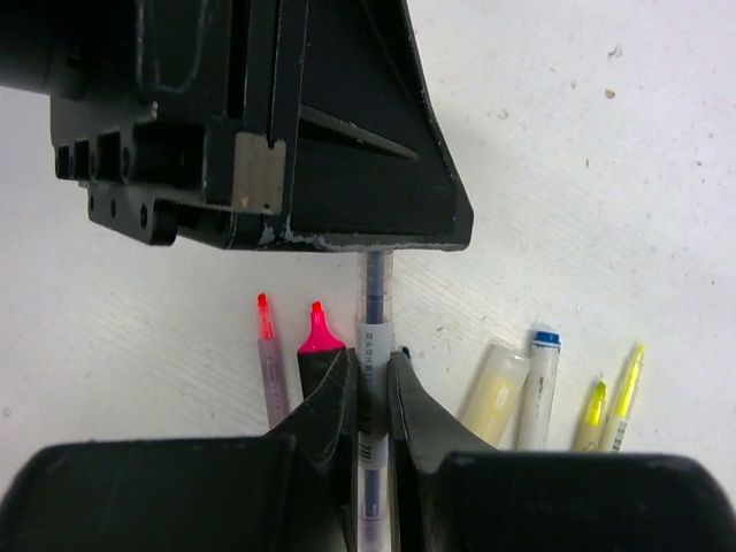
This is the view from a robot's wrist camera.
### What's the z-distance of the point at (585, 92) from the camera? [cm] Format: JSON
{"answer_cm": 27.9}

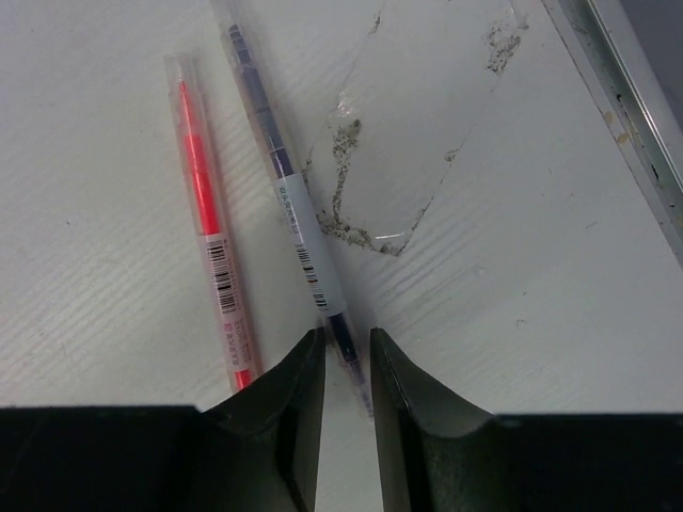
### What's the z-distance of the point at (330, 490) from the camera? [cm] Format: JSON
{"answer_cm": 16.9}

